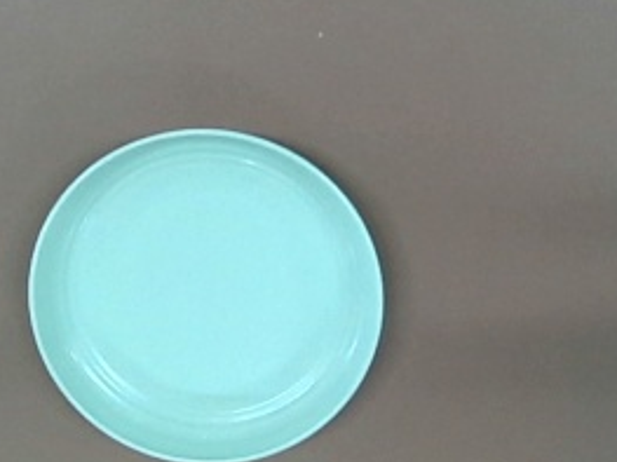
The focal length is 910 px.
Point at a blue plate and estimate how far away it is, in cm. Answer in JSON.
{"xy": [202, 270], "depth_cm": 52.7}
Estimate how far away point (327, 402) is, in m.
0.53
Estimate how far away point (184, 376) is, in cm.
54.1
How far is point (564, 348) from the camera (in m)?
0.54
